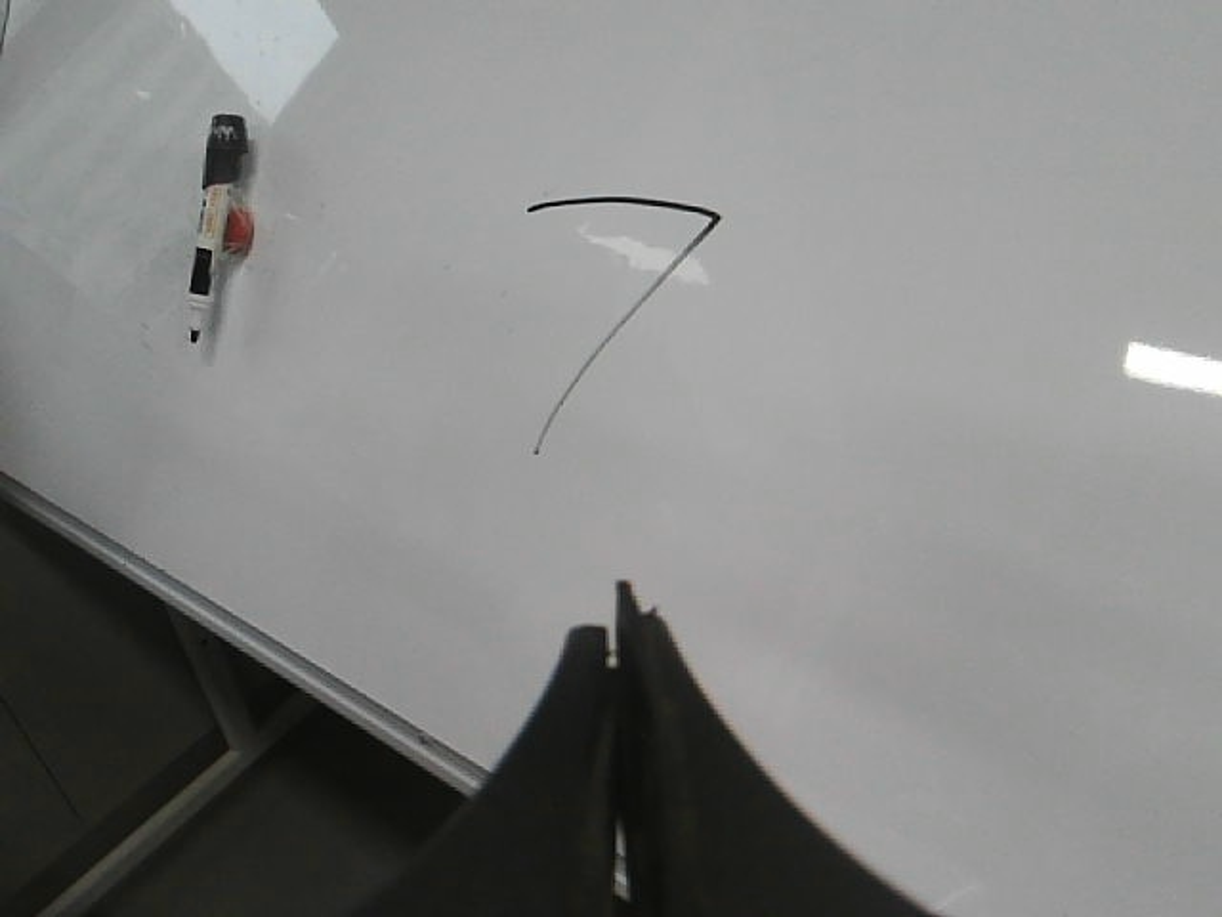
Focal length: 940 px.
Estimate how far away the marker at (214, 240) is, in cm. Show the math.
True size ~ 13.7 cm
Edges: (203, 327), (231, 115)
Size in the image = sqrt((231 - 203)**2 + (327 - 115)**2) = 214 px
Distance = focal length * true size / size in the image = 940 * 13.7 / 214 = 60.2 cm
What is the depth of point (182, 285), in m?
0.632
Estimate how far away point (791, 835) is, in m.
0.070
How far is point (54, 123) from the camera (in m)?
0.705
